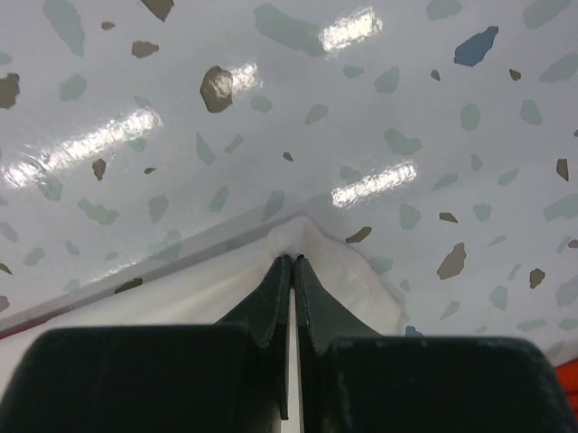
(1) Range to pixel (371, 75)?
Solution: 15.1 centimetres
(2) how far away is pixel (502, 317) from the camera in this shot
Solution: 20.3 centimetres
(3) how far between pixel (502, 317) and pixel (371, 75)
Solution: 15.5 centimetres
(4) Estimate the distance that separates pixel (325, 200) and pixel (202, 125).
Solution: 6.6 centimetres
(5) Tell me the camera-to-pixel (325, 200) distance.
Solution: 17.3 centimetres
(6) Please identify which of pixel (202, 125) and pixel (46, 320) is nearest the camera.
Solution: pixel (202, 125)
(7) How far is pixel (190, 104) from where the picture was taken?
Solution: 15.4 centimetres
